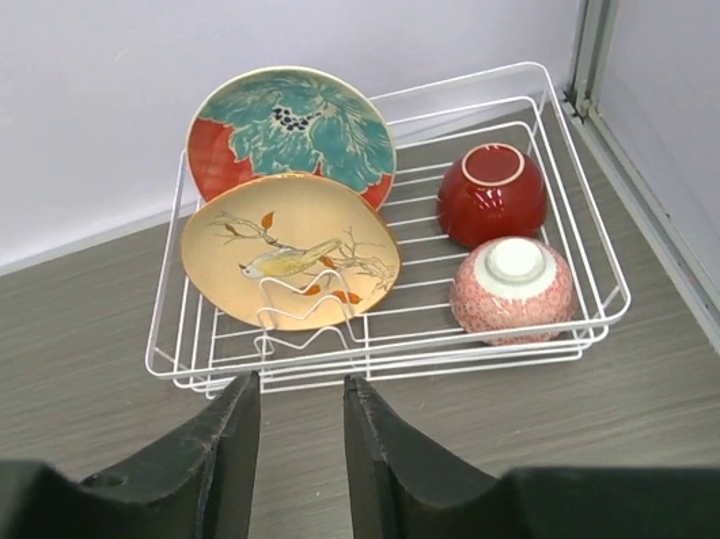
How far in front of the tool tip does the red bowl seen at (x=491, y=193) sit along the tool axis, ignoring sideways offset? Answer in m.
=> Around 0.35 m.
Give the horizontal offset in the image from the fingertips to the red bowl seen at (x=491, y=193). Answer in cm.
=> 18 cm to the right.
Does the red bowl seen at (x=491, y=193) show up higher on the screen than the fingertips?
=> Yes.
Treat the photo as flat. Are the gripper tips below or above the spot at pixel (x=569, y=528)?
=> Above.
